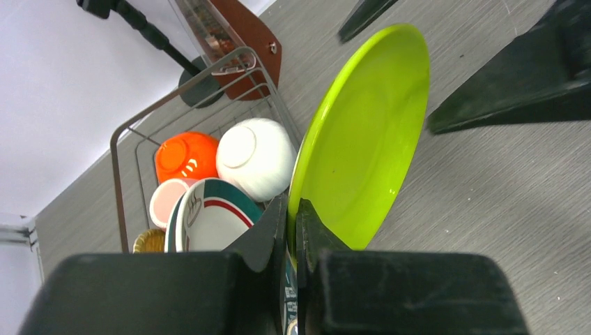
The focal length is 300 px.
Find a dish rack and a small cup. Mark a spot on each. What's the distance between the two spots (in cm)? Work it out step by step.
Dish rack: at (222, 114), depth ≈ 52.3 cm
Small cup: at (171, 190), depth ≈ 34.5 cm
Difference in the image plane ≈ 11.9 cm
Depth difference = 52.3 - 34.5 = 17.8 cm
Straight-line distance = √(difference in the image plane² + depth difference²) = √(11.9² + 17.8²) = 21.4 cm
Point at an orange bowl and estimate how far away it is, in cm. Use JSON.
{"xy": [185, 153], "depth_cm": 41.7}
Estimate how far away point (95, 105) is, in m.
0.547
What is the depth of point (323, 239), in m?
0.093
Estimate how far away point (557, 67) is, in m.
0.127
